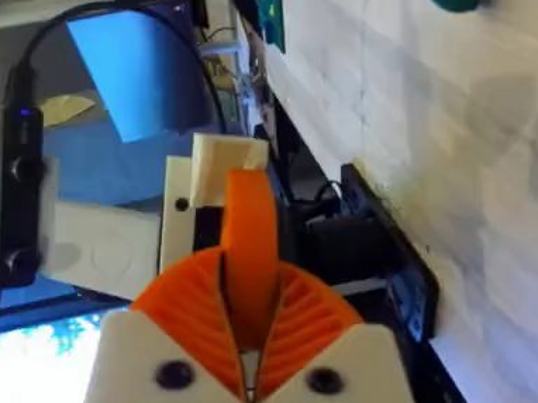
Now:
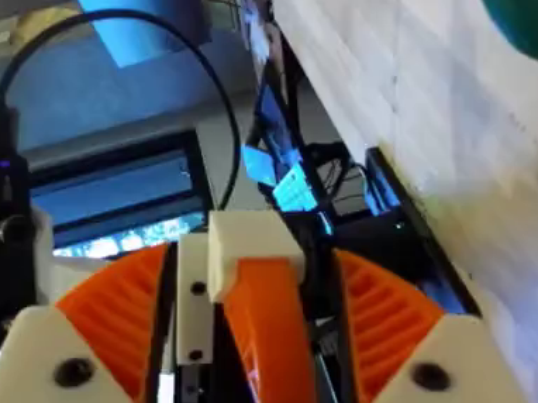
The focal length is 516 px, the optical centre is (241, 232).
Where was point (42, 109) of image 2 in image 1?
hidden
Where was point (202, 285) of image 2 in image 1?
[184, 203]
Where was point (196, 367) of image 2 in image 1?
hidden
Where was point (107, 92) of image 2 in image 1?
[111, 173]
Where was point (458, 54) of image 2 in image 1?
[407, 47]
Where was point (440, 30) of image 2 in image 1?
[393, 33]
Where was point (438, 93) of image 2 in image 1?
[395, 89]
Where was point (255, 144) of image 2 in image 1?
hidden
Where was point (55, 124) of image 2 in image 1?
hidden
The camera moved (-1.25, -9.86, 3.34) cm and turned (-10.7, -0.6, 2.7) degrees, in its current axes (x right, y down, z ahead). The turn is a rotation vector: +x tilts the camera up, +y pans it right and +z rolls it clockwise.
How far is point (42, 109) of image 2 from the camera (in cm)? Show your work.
Match in image 1: hidden, so can't triangulate
Depth: about 361.9 cm
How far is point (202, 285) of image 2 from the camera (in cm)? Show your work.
Match in image 1: (184, 203)
Lens distortion: small
Corrected for the turn = (184, 203) rotated by (10.7, 0.6, -2.7) degrees = (184, 107)
Disparity in y = 107 - 285 = -178 px
Pixels from centre = 107 - 232 = -125 px
Depth = (focal length * move down - pixels from centre * move ahead) / disparity = (516 * (-9.86) - (-125) * 3.34) / (-178) = (-5087.76 - (-417.5)) / (-178) = -4670.26 / (-178) = 26.2 cm
